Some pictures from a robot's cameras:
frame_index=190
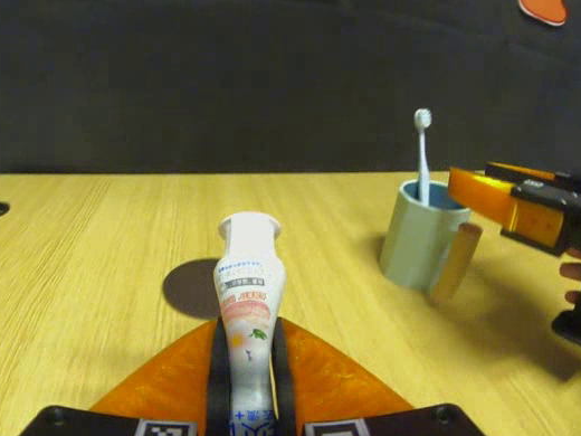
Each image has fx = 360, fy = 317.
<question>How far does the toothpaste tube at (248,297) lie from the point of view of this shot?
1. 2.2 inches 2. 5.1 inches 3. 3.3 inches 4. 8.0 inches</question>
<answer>2.</answer>
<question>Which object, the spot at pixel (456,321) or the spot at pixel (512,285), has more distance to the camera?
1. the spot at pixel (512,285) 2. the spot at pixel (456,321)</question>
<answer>1.</answer>
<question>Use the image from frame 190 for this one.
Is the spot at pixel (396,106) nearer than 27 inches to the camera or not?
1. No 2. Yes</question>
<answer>2.</answer>
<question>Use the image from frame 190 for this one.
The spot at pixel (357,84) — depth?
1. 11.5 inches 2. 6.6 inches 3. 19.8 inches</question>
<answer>3.</answer>
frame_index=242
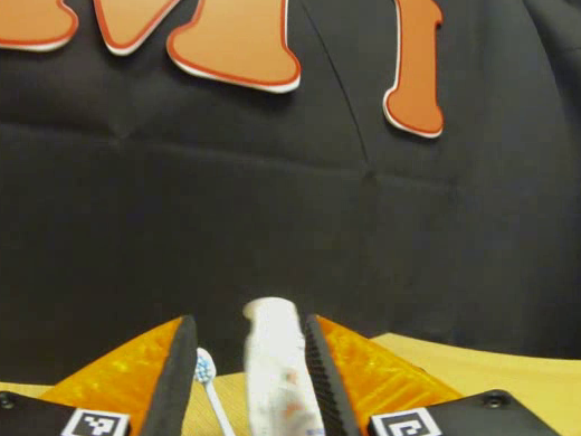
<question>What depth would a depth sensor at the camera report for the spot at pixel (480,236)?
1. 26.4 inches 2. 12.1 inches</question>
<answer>1.</answer>
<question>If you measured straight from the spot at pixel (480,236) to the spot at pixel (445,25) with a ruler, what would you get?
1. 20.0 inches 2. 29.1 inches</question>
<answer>1.</answer>
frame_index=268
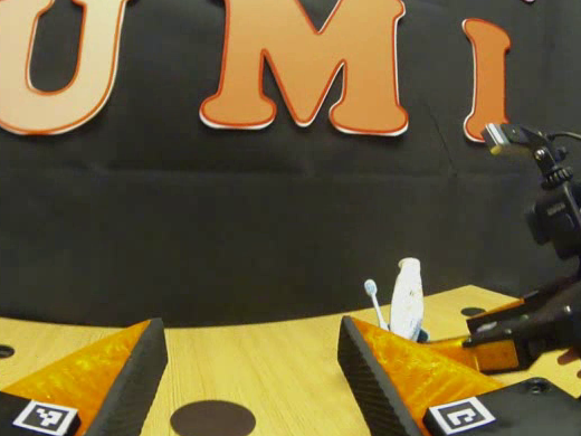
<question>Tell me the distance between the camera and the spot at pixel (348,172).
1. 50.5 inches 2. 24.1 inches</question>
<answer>2.</answer>
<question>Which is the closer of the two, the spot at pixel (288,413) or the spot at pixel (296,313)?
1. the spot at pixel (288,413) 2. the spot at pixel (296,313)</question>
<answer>1.</answer>
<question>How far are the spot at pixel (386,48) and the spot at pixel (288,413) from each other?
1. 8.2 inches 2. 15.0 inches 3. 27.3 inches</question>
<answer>3.</answer>
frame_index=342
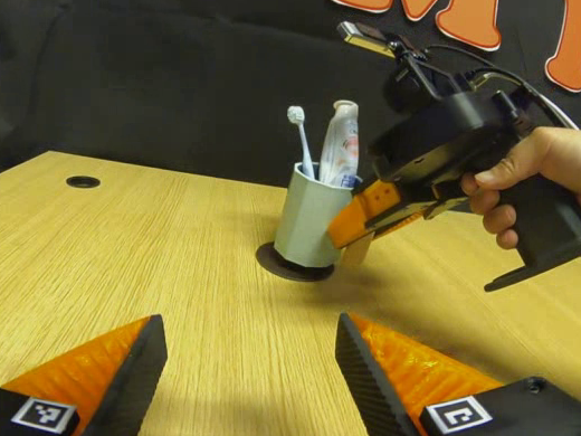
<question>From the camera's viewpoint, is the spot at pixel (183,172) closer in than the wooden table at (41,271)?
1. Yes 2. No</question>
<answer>2.</answer>
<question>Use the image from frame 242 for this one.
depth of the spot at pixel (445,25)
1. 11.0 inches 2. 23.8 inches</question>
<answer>2.</answer>
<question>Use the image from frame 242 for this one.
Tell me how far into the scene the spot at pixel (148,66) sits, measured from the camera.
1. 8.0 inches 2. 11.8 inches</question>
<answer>2.</answer>
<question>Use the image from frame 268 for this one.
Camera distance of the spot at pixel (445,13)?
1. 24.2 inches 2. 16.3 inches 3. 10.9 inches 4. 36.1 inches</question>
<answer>1.</answer>
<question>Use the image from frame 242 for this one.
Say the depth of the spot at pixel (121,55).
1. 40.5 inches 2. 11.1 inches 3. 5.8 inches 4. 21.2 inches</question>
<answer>2.</answer>
